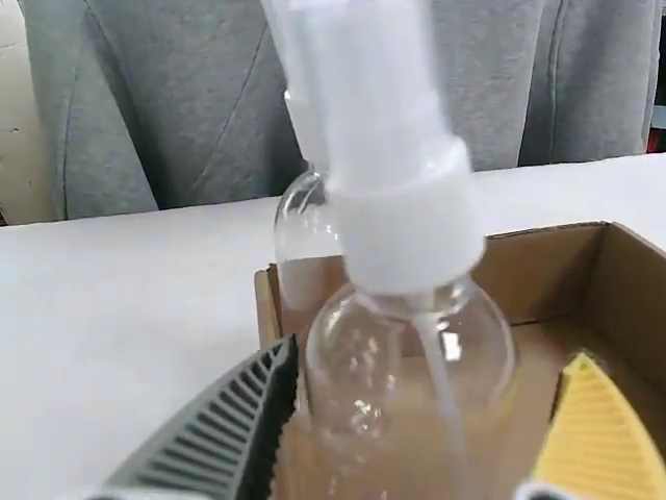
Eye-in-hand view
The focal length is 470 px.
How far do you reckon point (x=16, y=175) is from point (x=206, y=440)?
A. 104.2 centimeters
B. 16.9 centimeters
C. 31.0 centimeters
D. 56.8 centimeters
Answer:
A
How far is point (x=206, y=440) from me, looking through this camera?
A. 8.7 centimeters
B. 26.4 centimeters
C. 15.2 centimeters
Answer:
A
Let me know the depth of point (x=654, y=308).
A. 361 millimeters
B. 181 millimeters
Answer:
B
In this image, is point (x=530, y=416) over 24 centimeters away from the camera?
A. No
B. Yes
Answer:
A
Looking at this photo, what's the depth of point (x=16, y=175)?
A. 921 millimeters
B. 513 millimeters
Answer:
A
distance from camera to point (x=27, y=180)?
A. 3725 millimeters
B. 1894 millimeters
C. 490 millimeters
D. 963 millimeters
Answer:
D
